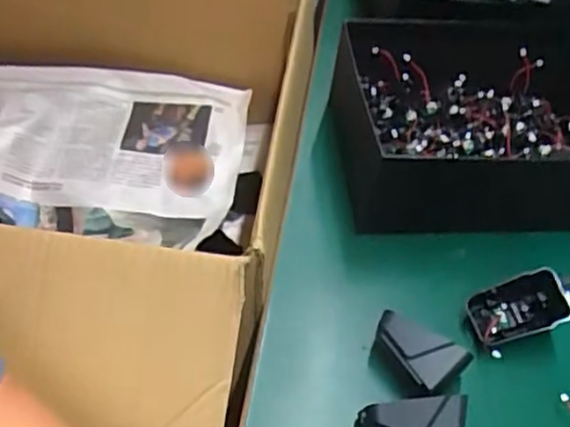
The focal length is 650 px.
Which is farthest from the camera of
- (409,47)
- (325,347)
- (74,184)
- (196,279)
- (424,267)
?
(74,184)

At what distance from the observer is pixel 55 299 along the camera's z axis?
0.453 m

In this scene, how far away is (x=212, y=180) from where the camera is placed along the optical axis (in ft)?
2.273

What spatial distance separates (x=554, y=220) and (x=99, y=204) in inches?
17.10

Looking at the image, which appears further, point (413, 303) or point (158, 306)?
point (413, 303)

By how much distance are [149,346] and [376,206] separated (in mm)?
225

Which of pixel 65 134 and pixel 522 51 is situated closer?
pixel 522 51

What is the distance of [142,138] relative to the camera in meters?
0.711

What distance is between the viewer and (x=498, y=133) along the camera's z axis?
61.4cm

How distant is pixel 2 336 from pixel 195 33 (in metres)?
0.367

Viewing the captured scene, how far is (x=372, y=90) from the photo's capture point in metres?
0.599

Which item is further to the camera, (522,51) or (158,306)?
(522,51)

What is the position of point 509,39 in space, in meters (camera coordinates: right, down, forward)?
(0.208, -0.159, 0.631)

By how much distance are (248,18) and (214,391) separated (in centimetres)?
39.0

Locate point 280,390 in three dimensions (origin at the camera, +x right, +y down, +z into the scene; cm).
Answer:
(-0.4, 13.2, 47.3)

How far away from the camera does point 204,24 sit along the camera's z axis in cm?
66.8

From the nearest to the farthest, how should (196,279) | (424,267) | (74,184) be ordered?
(196,279)
(424,267)
(74,184)

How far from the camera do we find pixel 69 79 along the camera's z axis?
721mm

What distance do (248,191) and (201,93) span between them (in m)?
0.120

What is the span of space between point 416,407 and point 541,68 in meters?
0.385

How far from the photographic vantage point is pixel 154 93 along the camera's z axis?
0.733 m

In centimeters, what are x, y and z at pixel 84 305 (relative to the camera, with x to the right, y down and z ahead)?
(-14.3, 6.6, 45.3)

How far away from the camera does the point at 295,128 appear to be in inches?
23.47
